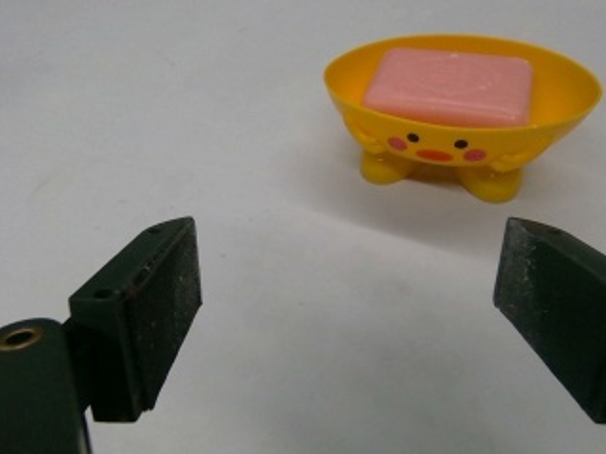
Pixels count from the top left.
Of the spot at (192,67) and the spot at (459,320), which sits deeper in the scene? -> The spot at (192,67)
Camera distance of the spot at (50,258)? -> 0.245 m
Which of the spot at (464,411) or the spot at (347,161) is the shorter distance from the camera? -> The spot at (464,411)
